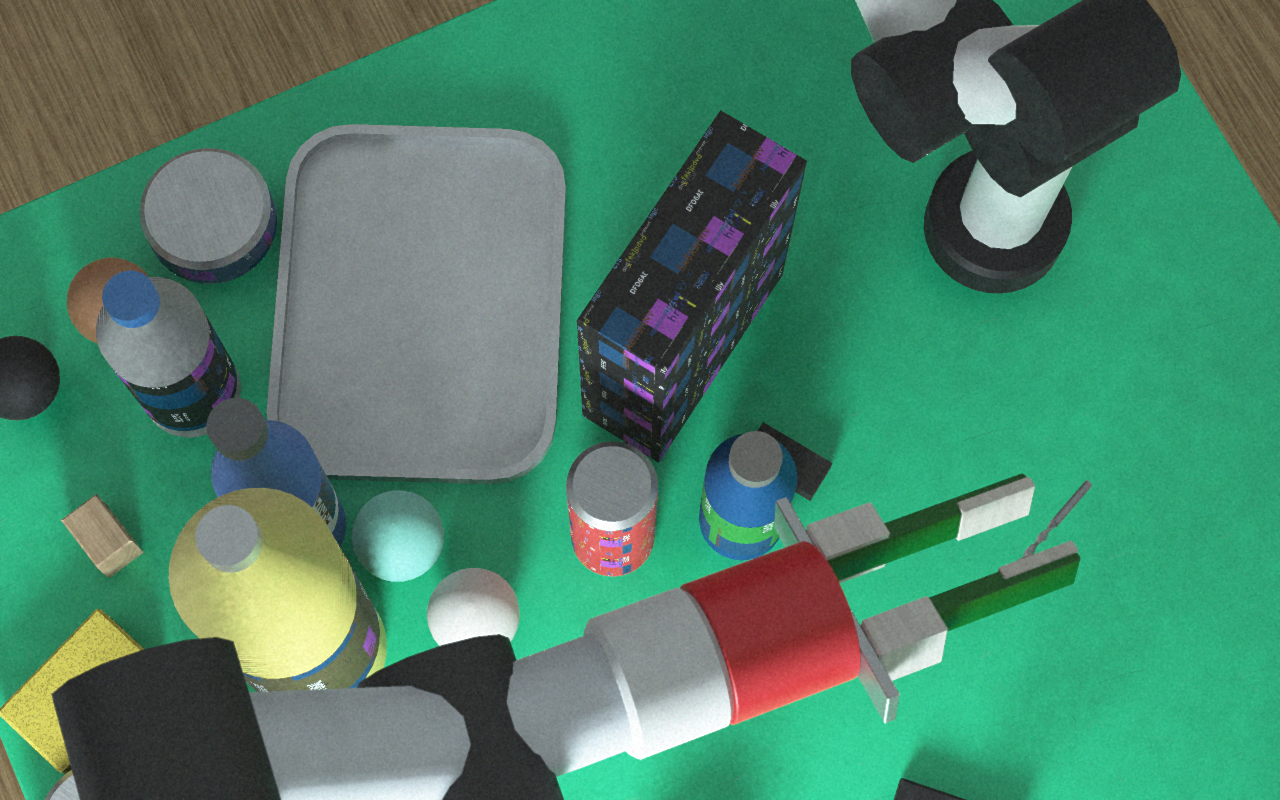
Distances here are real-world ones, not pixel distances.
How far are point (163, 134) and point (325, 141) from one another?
2.884 feet

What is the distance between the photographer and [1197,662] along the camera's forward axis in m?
1.30

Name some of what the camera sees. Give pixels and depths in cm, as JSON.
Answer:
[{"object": "bottle", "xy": [276, 593], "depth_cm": 104.2}, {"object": "tray", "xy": [420, 302], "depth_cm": 136.5}]

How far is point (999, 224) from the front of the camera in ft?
4.30

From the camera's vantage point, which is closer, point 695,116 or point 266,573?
point 266,573

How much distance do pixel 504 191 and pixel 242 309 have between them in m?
0.19

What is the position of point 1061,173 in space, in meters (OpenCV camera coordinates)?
(0.250, -0.135, 1.237)

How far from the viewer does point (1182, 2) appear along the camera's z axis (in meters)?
2.27

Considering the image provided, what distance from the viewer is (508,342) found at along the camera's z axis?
1.36 meters

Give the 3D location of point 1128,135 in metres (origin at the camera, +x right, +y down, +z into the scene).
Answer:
(0.330, -0.179, 1.408)

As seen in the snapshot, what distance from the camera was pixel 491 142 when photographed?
1.40 meters

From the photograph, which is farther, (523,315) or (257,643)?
(523,315)

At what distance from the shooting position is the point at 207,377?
126.6 cm

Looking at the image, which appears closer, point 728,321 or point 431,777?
point 431,777

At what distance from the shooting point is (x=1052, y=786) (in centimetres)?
128.1

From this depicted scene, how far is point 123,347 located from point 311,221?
21.4 centimetres

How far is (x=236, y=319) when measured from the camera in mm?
1364

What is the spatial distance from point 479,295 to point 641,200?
127 mm
